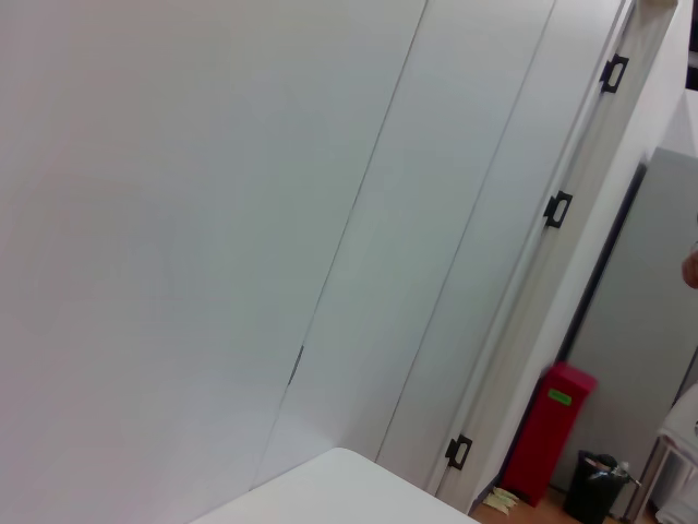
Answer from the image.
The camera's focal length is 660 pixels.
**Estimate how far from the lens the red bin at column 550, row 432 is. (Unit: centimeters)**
roughly 292 cm

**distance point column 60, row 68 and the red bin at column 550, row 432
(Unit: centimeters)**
roughly 292 cm

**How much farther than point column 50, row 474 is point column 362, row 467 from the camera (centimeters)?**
roughly 42 cm

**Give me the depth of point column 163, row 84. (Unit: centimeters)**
roughly 38 cm

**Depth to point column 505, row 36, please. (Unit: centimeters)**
roughly 87 cm

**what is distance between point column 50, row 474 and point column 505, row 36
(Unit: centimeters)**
roughly 73 cm

